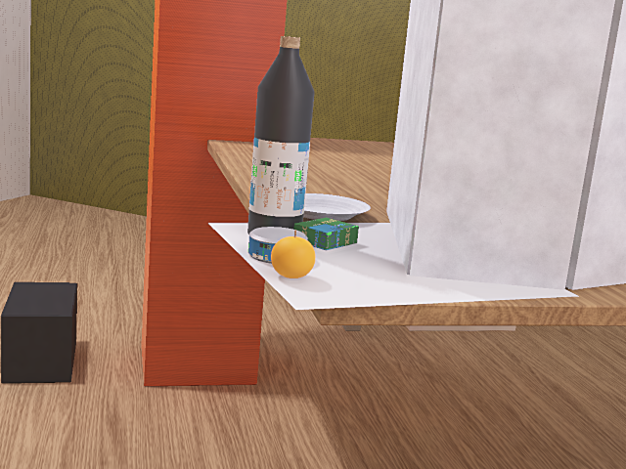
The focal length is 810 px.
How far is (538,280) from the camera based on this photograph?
1138 millimetres

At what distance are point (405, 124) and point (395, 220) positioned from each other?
162 mm

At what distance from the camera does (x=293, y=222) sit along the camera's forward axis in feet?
4.143

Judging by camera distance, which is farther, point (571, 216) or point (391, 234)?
point (391, 234)

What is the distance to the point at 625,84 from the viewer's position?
1.081m

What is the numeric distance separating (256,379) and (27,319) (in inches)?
27.85

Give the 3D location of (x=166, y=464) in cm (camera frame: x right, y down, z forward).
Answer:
(-36.8, 57.9, 202.6)

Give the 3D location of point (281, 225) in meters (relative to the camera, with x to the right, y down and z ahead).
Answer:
(-0.049, -0.014, 1.254)

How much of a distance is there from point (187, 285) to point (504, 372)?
1.162 m

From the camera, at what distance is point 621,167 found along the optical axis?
3.675 ft

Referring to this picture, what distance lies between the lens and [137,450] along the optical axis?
2077mm

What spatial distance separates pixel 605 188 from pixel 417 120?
0.283 meters

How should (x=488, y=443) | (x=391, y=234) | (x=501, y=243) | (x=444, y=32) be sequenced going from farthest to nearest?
(x=488, y=443), (x=391, y=234), (x=501, y=243), (x=444, y=32)

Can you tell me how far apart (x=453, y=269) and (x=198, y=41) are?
1.326 m

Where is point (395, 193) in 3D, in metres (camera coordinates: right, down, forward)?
(0.145, -0.071, 1.409)

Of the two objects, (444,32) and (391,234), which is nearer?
(444,32)

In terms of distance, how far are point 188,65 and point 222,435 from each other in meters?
1.019

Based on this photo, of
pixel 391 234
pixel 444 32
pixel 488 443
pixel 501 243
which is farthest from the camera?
pixel 488 443

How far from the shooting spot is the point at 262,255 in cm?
113.4

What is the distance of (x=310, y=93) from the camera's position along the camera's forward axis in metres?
1.224

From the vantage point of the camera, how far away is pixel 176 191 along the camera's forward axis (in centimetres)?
230.6

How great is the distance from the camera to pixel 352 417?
2.365 meters
